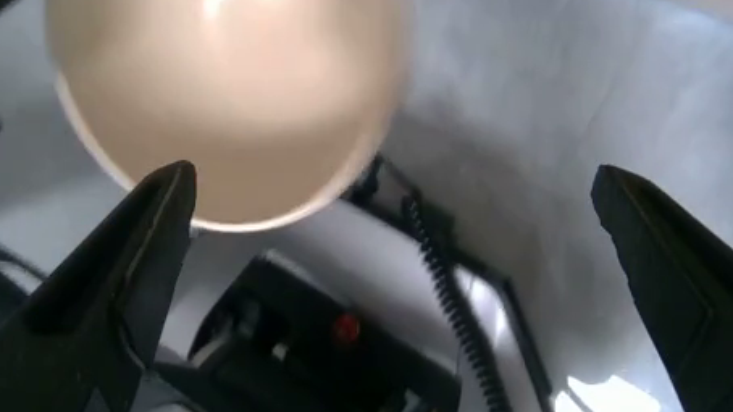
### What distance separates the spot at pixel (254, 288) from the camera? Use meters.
About 0.585 meters

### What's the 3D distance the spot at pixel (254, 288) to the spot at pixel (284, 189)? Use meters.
About 0.376 meters

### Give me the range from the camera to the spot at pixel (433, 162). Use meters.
About 0.749 meters

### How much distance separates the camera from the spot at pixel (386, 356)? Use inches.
About 22.5 inches

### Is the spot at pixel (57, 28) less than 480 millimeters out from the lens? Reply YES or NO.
YES

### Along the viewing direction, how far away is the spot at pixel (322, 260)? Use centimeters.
About 57.8 centimeters

